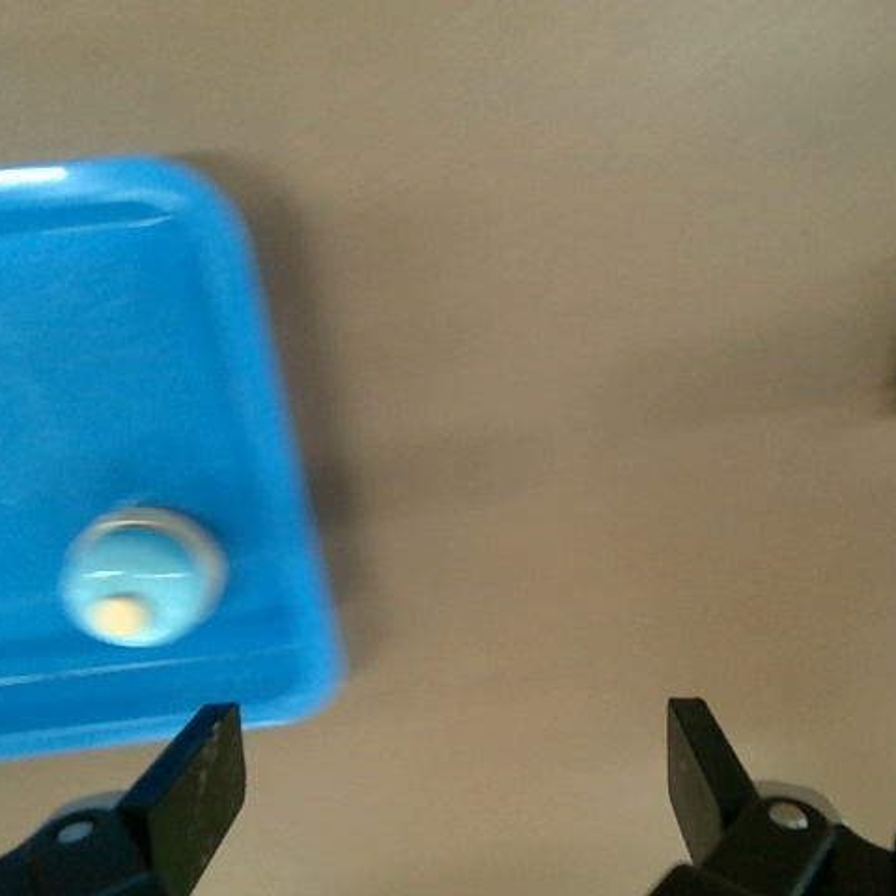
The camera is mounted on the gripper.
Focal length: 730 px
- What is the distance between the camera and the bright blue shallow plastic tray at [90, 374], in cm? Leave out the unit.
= 30.9
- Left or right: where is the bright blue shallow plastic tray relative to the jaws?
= left
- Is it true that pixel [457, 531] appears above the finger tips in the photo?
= yes
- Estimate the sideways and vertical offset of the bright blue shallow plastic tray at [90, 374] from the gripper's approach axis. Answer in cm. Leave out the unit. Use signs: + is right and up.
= -16.5, 7.5
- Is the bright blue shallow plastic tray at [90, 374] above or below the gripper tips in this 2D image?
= above
